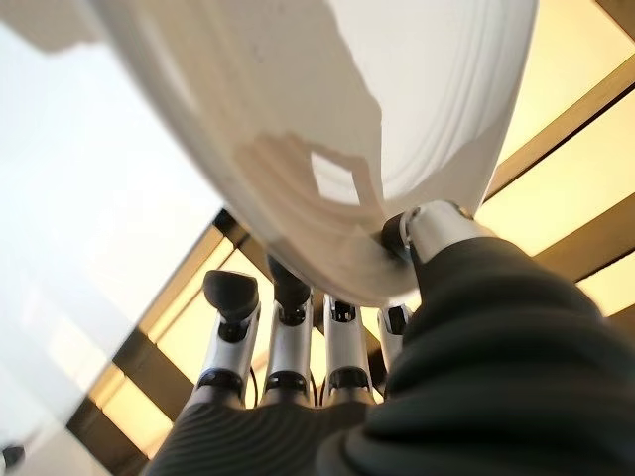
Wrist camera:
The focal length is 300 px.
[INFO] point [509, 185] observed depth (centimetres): 39.6
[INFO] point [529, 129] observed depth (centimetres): 35.3
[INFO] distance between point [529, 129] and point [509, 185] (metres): 0.072
